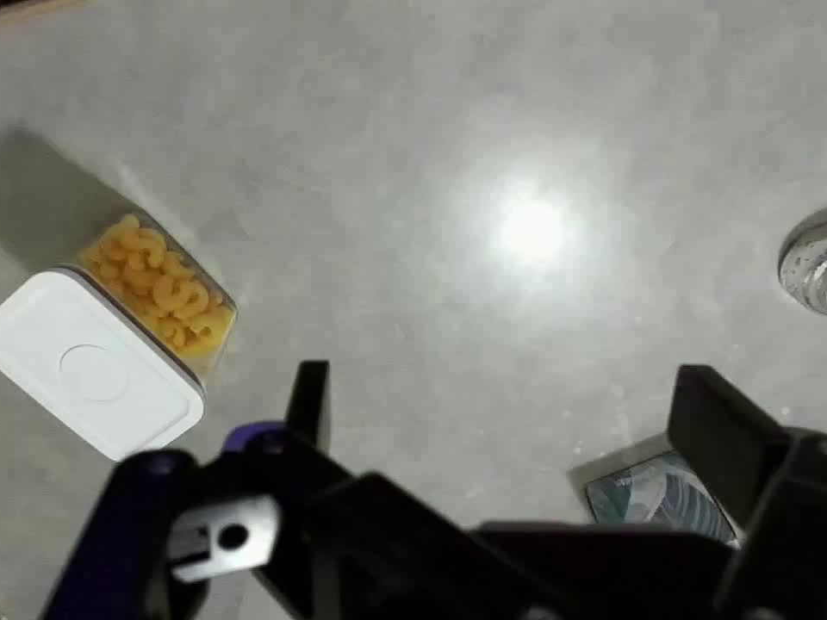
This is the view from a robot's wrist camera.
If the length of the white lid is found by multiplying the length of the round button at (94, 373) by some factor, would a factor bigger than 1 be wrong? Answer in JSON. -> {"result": "no"}
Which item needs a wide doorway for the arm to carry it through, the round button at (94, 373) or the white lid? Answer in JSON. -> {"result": "the white lid"}
